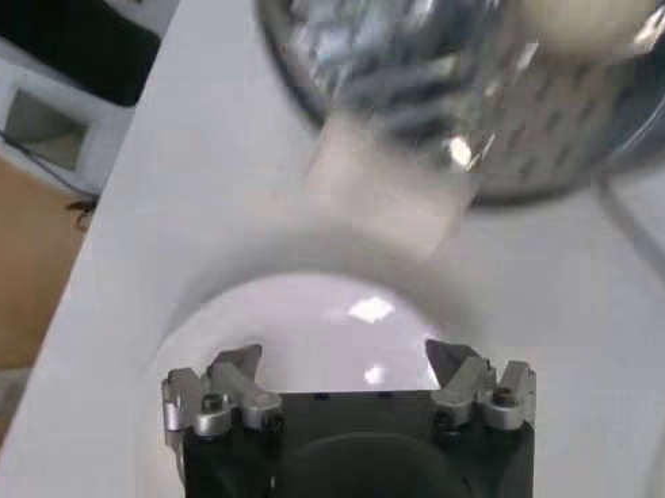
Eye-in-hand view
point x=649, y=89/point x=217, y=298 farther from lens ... point x=217, y=298
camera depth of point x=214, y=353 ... 41.0 centimetres
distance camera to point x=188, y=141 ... 43.0 centimetres
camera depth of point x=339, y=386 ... 41.9 centimetres
